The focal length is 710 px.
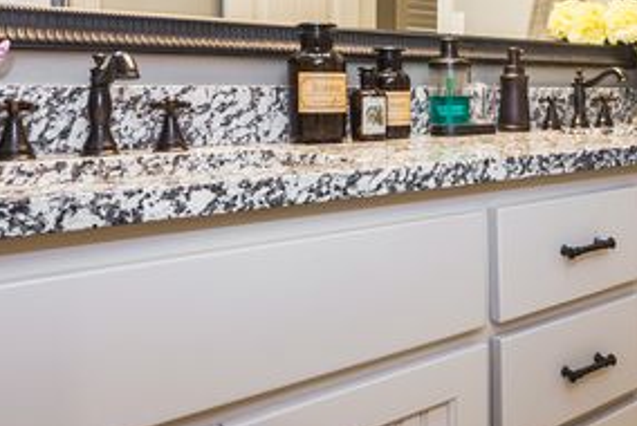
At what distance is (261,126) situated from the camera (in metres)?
1.22

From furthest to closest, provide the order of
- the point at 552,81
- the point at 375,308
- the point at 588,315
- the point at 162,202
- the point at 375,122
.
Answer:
the point at 552,81
the point at 375,122
the point at 588,315
the point at 375,308
the point at 162,202

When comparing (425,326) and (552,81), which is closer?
(425,326)

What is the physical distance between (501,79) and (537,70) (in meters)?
0.22

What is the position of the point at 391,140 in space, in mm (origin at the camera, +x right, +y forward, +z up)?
(131, 1265, 130)

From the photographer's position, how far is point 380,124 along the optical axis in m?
1.26

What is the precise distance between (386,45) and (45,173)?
660 mm

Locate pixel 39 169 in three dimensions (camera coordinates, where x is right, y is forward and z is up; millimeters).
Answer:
(-350, 1003, 61)

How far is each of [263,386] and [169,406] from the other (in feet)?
0.29

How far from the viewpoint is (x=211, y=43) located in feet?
3.90

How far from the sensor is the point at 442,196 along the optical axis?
841 mm

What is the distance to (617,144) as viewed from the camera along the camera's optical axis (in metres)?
0.99

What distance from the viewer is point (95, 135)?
108 centimetres

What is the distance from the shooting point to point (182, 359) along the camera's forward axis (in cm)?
69

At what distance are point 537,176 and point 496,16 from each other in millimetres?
788

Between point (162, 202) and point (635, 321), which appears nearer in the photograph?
point (162, 202)

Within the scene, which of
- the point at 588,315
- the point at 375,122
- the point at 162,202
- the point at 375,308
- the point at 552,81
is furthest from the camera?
the point at 552,81

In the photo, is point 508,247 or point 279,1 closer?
point 508,247

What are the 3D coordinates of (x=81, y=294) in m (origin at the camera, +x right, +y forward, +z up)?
(-0.19, 0.64, -0.06)

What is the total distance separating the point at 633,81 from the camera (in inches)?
69.7

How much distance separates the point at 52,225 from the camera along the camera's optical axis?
0.61 m

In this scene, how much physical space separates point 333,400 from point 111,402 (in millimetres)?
220

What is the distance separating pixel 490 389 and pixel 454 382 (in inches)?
2.7
